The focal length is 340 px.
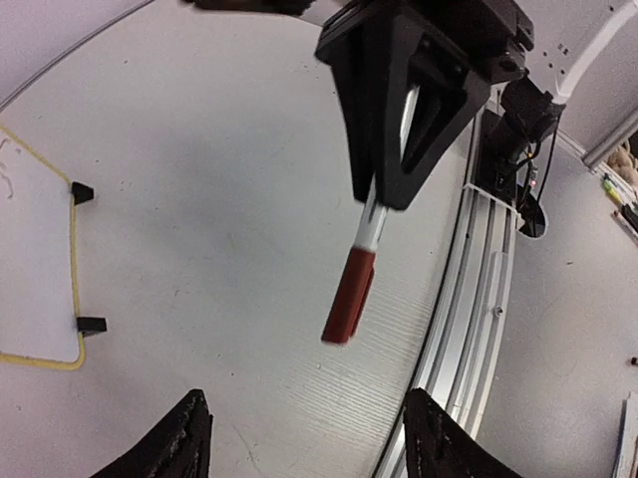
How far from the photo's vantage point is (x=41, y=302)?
0.216 metres

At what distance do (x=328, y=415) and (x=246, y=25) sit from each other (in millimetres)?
637

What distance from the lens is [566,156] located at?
21.92 inches

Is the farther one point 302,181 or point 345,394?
point 302,181

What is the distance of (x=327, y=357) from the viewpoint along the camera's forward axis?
0.311 meters

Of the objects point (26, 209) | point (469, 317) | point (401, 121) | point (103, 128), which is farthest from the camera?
point (103, 128)

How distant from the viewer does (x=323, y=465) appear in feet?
0.856

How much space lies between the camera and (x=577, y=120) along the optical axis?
21.06 inches

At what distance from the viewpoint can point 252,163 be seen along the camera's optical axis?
1.311ft

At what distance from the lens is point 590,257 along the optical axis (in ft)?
1.435

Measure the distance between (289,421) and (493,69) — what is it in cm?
30.6

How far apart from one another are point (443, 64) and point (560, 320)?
16.51 inches

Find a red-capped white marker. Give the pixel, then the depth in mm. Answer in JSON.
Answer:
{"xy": [358, 274], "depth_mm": 141}

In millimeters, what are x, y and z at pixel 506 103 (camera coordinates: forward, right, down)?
(414, 286, -189)

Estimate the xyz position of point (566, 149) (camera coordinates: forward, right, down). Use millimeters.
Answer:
(570, 549, -178)

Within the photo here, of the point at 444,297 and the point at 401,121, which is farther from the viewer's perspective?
the point at 444,297

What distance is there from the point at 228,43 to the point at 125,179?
31.9 cm

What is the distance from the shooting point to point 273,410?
10.94 inches
